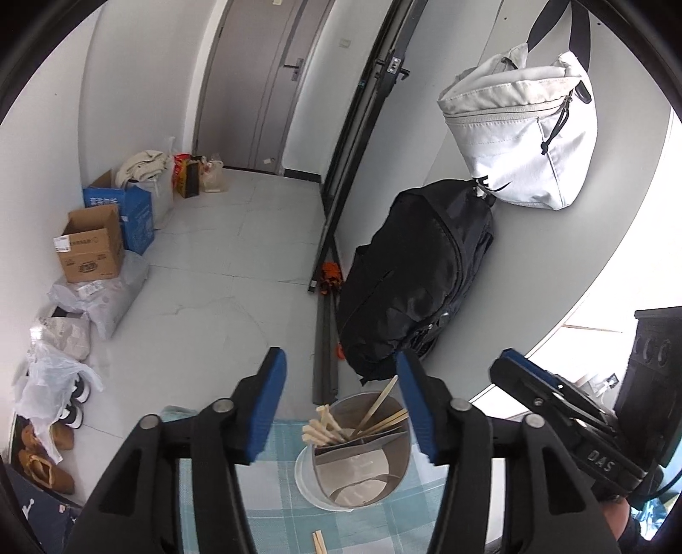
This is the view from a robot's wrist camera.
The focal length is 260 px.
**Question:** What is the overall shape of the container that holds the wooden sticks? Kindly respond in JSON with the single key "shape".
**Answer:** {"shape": "cylindrical"}

**Question:** Now find how far the round metal utensil holder at (356, 463) is from the hanging white bag at (520, 137). In centimeters, please.
**Answer:** 43.4 cm

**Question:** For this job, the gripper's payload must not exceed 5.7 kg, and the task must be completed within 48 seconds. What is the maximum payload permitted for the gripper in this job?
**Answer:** 5.7 kg

**Question:** Which has more distance from the camera: the black backpack at (418, 273) or the round metal utensil holder at (356, 463)?
**Answer:** the black backpack

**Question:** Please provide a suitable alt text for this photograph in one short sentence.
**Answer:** A gripper is positioned above a table holding a container of wooden sticks, with a hallway beyond.

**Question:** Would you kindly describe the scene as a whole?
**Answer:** The view looks over a table covered with a checked cloth towards a pale tiled hallway that ends at a closed door. Boxes, bags and footwear are gathered along the left wall, while a black backpack and a white bag hang on the right. Dark gripper parts with blue pads occupy the foreground.

